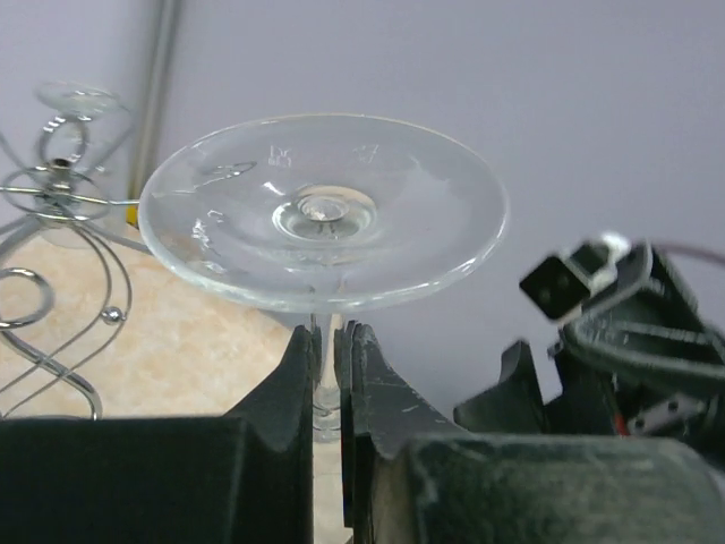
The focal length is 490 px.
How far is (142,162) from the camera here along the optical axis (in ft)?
2.732

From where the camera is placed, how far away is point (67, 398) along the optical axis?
1.715 feet

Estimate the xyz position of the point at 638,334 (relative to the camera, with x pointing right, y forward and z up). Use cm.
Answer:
(13.2, 24.0, -3.0)

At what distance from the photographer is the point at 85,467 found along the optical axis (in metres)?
0.031

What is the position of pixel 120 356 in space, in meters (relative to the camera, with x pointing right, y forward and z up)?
(-0.303, 0.596, -0.106)

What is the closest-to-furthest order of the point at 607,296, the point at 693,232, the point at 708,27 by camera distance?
1. the point at 607,296
2. the point at 708,27
3. the point at 693,232

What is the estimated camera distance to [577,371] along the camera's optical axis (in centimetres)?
30.2

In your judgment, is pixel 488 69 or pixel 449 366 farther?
pixel 449 366

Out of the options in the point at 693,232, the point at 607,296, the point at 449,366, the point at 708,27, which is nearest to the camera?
the point at 607,296

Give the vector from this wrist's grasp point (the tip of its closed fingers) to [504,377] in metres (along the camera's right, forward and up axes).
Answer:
(0.095, 0.159, -0.046)

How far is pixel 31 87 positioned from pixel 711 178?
2.689ft

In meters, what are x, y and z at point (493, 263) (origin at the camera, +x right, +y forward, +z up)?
(0.176, 0.673, 0.011)

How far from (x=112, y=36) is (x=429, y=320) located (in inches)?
24.18

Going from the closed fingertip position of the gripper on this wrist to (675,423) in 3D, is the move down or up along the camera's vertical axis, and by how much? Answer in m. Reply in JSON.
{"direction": "down", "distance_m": 0.059}

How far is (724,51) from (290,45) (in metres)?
0.498

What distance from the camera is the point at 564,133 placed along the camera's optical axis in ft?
1.904

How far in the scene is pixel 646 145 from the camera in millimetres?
554

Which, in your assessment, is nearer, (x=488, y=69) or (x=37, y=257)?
(x=488, y=69)

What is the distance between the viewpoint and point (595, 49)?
53.8 centimetres

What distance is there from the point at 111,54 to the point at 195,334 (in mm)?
422

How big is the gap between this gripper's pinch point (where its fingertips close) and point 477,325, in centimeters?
59.4

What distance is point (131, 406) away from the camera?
1.796ft

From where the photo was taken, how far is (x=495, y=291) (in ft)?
2.254

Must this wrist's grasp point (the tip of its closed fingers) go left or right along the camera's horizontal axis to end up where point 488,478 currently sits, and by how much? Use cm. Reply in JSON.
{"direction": "right", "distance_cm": 1.6}

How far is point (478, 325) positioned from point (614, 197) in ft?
0.803

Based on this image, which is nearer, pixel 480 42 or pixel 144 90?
pixel 480 42

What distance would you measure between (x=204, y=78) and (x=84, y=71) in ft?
0.548
